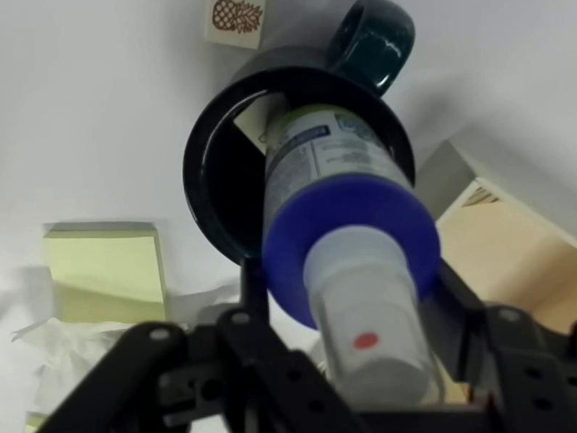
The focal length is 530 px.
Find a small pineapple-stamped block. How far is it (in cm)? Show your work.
Position in the image: (235, 14)
Endpoints: (208, 8), (264, 17)
Size in the image = √((264 − 208)² + (17 − 8)²) = 57 px
Physical size ≈ 2.9 cm
Distance = focal length × physical size / size in the image = 530 × 2.9 / 57 = 27.0 cm
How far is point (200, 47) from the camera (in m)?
0.306
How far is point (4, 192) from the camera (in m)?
0.360
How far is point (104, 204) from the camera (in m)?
0.358
